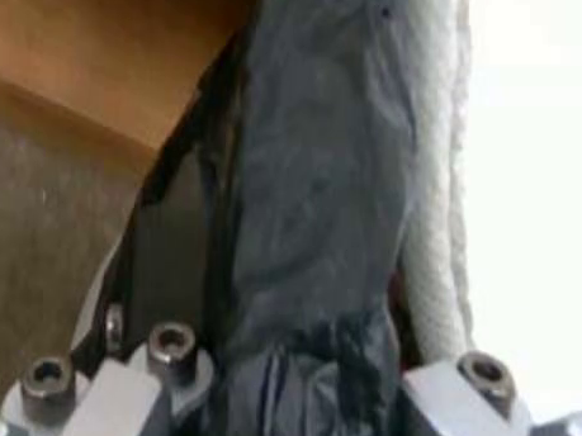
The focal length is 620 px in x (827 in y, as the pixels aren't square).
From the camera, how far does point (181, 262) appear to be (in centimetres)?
11.1

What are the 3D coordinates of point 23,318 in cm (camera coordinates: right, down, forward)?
(-23.3, 6.7, 51.1)

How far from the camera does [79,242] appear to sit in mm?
563

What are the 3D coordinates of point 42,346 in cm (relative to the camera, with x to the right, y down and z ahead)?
(-21.5, 8.5, 51.0)

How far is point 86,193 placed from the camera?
0.58 m

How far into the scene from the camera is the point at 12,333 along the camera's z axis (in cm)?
50.2

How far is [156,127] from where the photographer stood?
57.3cm

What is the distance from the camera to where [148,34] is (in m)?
0.60

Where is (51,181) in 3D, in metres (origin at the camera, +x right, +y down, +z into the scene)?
(-0.231, -0.026, 0.568)

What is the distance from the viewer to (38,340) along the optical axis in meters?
0.51

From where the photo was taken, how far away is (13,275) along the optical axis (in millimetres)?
519

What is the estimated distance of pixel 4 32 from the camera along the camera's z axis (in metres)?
0.52
